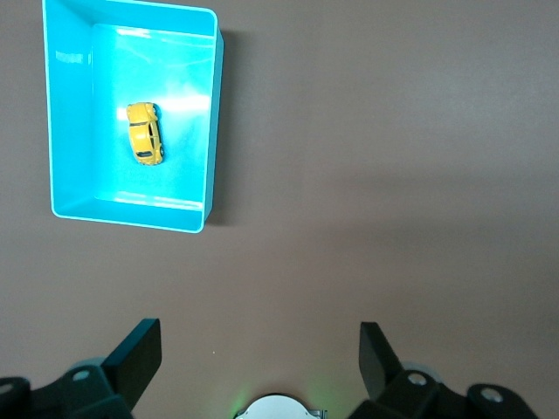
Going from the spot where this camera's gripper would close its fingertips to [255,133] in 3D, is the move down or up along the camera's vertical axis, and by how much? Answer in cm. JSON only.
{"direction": "up", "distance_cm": 20.1}

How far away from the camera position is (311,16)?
548mm

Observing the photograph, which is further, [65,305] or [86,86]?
[65,305]

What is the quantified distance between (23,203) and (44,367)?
35.0cm

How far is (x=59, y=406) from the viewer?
0.10 m

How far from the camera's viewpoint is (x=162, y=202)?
622 mm

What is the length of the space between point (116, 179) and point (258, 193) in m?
0.26

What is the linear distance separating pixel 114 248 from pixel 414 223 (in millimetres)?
565

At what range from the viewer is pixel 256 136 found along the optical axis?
0.59m

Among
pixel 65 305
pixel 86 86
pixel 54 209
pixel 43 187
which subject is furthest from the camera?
pixel 65 305

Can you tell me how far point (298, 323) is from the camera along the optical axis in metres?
0.67

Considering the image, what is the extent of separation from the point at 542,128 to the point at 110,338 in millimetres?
904

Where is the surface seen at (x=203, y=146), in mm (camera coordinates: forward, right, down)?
(599, -140, -119)

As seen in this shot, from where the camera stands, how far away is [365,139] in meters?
0.59

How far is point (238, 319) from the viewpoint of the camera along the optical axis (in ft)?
2.21

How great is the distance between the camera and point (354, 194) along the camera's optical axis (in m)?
0.61

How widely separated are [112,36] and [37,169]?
275 millimetres

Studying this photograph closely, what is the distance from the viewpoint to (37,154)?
60.5 centimetres

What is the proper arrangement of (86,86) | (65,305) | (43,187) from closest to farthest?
(86,86) → (43,187) → (65,305)

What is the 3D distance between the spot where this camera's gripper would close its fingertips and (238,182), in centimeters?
46.7

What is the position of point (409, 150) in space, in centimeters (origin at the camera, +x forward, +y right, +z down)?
(59.4, 22.3, -11.0)

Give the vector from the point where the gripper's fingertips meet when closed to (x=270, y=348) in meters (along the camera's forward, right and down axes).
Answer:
(0.522, -0.014, 0.213)

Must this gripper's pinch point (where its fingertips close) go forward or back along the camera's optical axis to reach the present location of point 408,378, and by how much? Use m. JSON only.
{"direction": "back", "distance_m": 0.056}

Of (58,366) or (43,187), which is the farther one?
(58,366)

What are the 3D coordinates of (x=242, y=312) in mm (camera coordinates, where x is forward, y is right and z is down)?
(669, -79, 197)

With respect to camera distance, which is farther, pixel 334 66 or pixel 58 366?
pixel 58 366

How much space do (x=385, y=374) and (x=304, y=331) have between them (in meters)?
0.59
